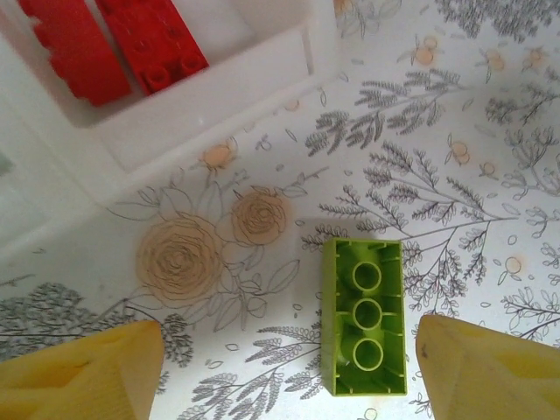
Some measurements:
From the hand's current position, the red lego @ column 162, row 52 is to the left.
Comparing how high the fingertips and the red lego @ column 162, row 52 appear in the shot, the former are lower.
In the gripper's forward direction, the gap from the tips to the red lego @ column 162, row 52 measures 4 inches.
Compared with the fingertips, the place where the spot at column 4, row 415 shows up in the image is lower.
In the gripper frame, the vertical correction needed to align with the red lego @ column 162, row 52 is 3 inches up.
